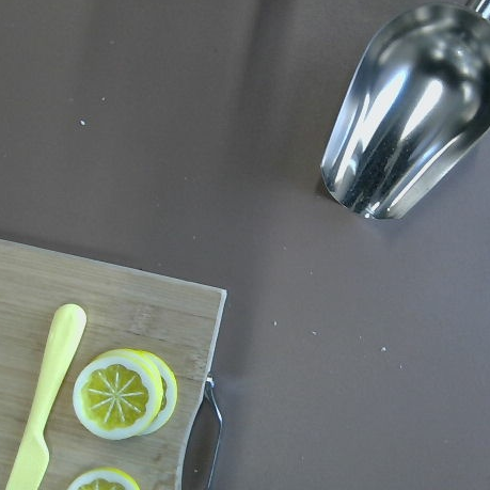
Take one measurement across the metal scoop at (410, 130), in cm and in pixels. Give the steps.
True size ≈ 14.4 cm
Edge pixels: (374, 217), (464, 7)
Apparent size = √((464 − 374)² + (217 − 7)²) = 228 px
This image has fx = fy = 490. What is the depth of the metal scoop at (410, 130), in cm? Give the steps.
Depth = focal length × true size / apparent size = 490 × 14.4 / 228 = 30.9 cm
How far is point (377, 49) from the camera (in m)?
0.323
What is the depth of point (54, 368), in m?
0.339
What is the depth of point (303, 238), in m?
0.357
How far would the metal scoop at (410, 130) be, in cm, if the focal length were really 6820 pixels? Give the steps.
Depth = focal length × true size / apparent size = 6820 × 14.4 / 228 = 430.7 cm
